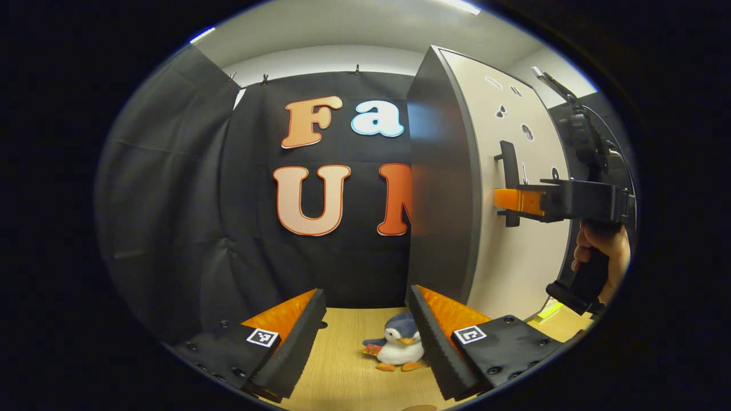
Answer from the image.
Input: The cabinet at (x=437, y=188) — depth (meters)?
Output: That's 0.356 meters.
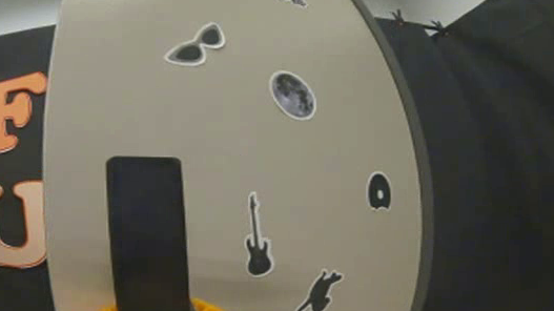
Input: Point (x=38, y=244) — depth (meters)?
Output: That's 0.620 meters.
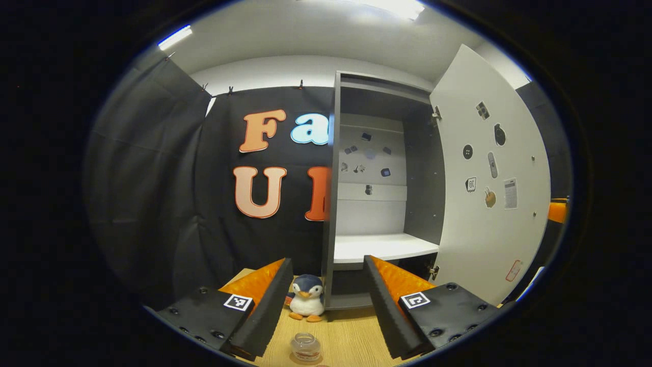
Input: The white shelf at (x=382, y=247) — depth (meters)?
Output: That's 0.450 meters.
